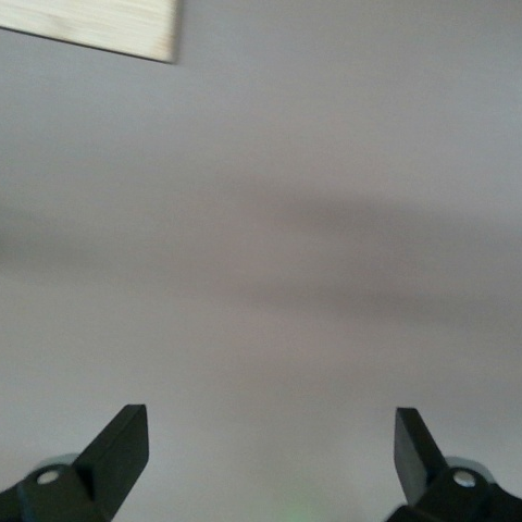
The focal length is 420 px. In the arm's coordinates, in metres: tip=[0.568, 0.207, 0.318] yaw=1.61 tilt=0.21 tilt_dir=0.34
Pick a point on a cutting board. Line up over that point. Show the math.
Cutting board: pixel (85, 27)
Where the gripper would land: (272, 226)
Gap right in the picture: about -0.166 m
Gap up in the picture: about 0.197 m
Picture right, in the arm's axes = (cos(yaw), sin(yaw)) = (cos(1.61), sin(1.61)) = (-0.039, 0.999)
Picture up, in the arm's axes = (-sin(yaw), cos(yaw)) = (-0.999, -0.039)
Move = gap right * picture right + gap up * picture up = -0.166 * (-0.039, 0.999) + 0.197 * (-0.999, -0.039) = (-0.190, -0.174) m
Target = tip + move = (0.568, 0.207) + (-0.190, -0.174) = (0.378, 0.033) m
Distance to move = sqrt((-0.190)^2 + (-0.174)^2) = 0.258 m
Lined up before the move (within 0.02 m)? 0.258 >= 0.02, so no
